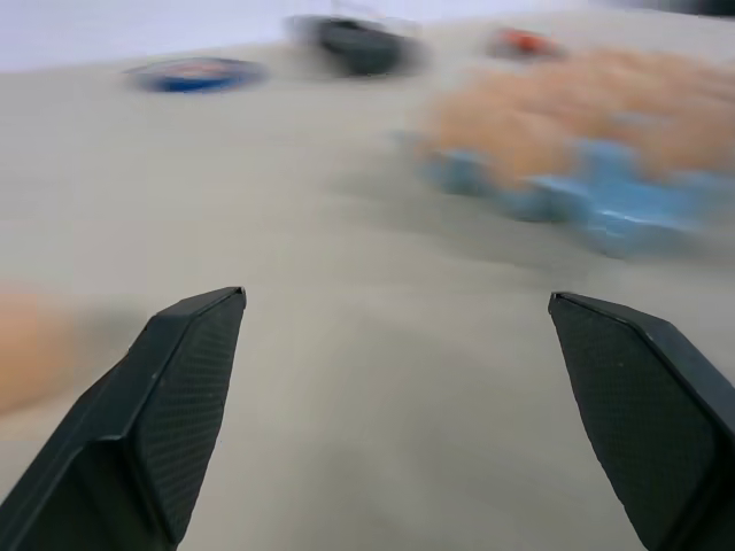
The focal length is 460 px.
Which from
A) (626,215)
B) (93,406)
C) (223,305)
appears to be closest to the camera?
(93,406)

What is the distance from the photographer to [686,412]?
6.1 centimetres

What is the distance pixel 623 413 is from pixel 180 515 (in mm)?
72

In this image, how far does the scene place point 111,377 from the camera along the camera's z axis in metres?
0.064

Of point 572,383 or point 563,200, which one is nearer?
point 572,383

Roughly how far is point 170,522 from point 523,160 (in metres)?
0.200

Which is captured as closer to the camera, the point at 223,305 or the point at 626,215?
the point at 223,305

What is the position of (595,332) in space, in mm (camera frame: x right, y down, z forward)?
(42, 10, 83)

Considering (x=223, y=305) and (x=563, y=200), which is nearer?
(x=223, y=305)

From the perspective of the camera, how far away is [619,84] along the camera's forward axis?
259 mm

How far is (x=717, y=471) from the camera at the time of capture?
0.186 ft

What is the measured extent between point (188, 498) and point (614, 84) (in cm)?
29.3

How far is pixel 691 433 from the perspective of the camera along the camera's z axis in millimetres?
60

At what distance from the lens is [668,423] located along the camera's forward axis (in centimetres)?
6.4

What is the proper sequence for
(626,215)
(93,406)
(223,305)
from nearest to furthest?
1. (93,406)
2. (223,305)
3. (626,215)

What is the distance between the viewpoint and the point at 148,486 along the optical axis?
0.060 meters

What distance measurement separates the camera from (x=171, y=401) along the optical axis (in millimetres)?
65

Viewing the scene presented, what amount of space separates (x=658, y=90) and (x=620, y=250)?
0.396ft

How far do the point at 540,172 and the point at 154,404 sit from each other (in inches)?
7.84

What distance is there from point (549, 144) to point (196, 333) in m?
0.190

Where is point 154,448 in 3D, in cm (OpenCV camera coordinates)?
(-2.9, 2.3, 6.1)

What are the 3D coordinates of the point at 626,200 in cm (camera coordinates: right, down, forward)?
(12.1, -3.5, 20.8)

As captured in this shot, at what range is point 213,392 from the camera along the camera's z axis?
3.17 inches
